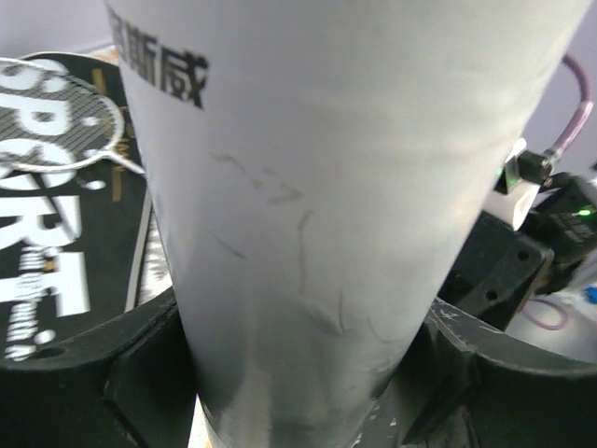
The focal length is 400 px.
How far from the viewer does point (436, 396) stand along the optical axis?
87 mm

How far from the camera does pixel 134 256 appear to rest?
0.50m

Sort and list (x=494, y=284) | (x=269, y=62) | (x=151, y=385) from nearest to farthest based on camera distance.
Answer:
(x=269, y=62) < (x=151, y=385) < (x=494, y=284)

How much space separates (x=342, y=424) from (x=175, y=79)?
92mm

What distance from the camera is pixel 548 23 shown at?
4.5 centimetres

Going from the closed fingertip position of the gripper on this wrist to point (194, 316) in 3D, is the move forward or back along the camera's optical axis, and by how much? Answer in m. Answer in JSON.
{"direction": "back", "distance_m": 0.066}

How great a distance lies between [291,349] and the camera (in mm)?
77

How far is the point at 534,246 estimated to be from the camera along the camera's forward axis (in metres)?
0.26

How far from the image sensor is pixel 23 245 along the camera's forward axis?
1.512 feet

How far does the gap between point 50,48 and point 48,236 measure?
1.303 ft

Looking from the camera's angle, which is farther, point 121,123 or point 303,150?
point 121,123

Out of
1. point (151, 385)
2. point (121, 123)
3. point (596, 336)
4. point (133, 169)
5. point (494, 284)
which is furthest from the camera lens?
point (596, 336)

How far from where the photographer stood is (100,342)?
3.17 inches

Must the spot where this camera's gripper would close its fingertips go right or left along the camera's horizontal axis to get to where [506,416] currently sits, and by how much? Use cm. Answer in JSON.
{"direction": "right", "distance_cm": 2.9}

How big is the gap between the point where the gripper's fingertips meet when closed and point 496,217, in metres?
0.20

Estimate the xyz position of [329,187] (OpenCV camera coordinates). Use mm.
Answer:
(4, -5, 54)

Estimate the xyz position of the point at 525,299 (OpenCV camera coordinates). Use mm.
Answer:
(159, 52, 274)

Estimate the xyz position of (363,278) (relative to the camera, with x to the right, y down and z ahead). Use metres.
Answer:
(0.011, 0.009, 0.065)

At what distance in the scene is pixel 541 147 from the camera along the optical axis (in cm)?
71.3

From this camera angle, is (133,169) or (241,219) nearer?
(241,219)

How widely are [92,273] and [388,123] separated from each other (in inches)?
19.42

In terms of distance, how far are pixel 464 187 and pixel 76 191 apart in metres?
0.57

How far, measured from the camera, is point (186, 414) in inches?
4.27

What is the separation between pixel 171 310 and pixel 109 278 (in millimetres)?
419

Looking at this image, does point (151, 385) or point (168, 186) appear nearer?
point (168, 186)

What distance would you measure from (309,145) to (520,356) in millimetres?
54

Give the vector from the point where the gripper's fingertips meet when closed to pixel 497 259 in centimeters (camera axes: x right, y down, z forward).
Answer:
(13.8, 0.5, 12.6)
